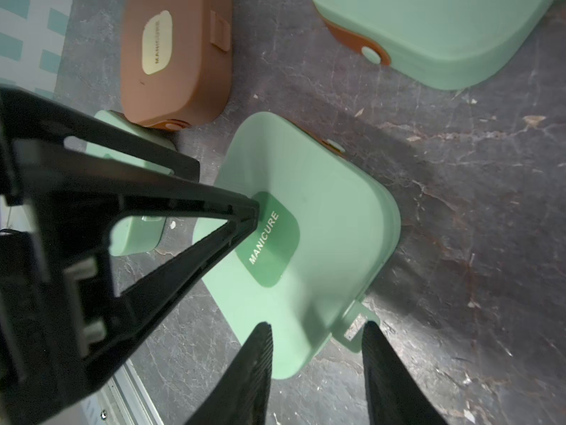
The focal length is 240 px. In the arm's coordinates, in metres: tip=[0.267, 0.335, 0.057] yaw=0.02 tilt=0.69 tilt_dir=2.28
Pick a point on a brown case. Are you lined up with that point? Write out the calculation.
Brown case: pixel (171, 99)
Where the gripper would land if lowered vertically: (333, 329)
Offset right in the image ≈ -0.132 m
Offset up in the image ≈ 0.127 m
Image right, in the arm's axes = (cos(yaw), sin(yaw)) = (cos(0.02), sin(0.02)) = (1.000, 0.020)
Image up, in the arm's axes = (-sin(yaw), cos(yaw)) = (-0.020, 1.000)
Move = offset right × image right + offset up × image up = -0.132 × (1.000, 0.020) + 0.127 × (-0.020, 1.000) = (-0.135, 0.124) m
Target = tip + move = (0.267, 0.335) + (-0.135, 0.124) = (0.132, 0.459) m
Distance to move = √((-0.135)² + 0.124²) = 0.183 m
Lined up (within 0.02 m)? 0.183 ≥ 0.02, so no
